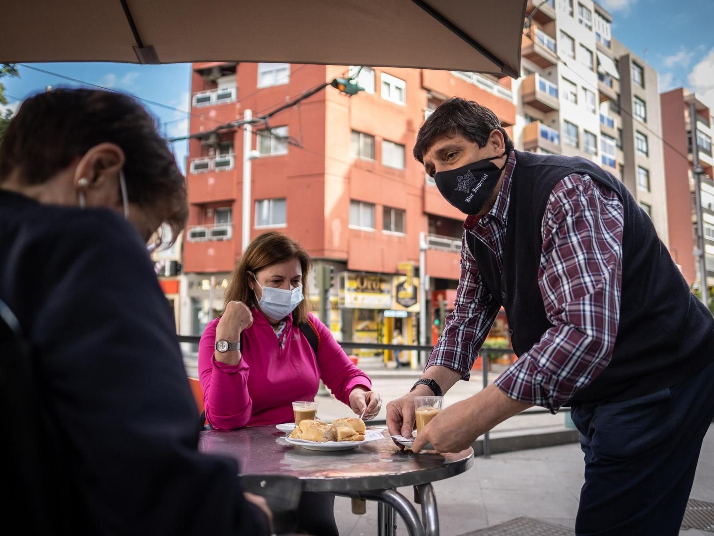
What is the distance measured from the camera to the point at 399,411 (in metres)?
1.82

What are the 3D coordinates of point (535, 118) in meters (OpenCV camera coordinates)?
(9.93, -8.32, 30.92)

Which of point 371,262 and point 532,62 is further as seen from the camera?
point 532,62

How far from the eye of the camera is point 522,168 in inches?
69.3

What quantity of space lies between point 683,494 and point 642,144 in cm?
4031

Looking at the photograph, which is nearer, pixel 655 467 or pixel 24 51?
pixel 655 467

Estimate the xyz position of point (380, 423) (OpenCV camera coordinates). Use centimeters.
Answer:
(20, 127, 460)

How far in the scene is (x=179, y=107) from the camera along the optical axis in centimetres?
1709

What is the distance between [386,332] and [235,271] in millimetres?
22900

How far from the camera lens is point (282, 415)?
2425mm

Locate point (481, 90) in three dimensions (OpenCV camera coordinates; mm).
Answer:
(6021, -8533, 26877)

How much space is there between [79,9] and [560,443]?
5944mm

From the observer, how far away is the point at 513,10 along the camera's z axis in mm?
2152

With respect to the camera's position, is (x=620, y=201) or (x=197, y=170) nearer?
(x=620, y=201)

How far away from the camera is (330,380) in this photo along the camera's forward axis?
8.96 ft

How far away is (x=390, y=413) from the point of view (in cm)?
183

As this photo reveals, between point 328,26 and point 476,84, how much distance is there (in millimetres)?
26400

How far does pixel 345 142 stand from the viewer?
22.3 m

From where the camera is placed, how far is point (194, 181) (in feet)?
78.8

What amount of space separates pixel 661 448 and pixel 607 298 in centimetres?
51

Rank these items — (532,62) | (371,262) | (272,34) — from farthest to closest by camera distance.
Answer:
(532,62), (371,262), (272,34)

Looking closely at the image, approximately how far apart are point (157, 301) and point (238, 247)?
22.7 m

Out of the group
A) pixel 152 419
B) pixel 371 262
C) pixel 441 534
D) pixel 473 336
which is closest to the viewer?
pixel 152 419
